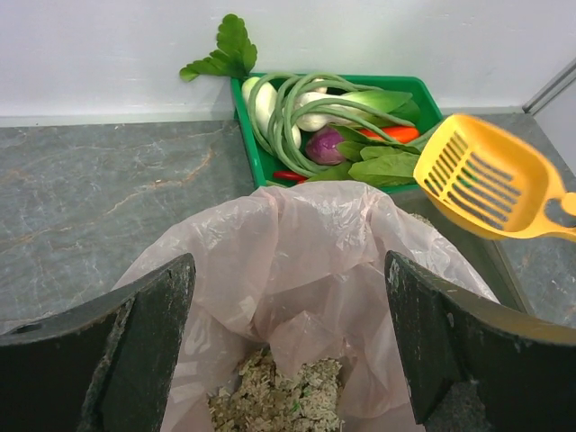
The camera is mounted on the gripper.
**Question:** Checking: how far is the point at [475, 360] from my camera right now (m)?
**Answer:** Approx. 0.08 meters.

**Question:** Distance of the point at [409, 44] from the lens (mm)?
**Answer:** Approx. 599 millimeters.

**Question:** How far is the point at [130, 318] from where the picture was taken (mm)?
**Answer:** Approx. 92 millimeters.

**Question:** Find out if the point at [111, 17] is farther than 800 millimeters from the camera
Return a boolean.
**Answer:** False

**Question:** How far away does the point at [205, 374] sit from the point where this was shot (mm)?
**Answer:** Approx. 295 millimeters.

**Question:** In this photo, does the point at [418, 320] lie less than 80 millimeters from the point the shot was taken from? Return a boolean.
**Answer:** False

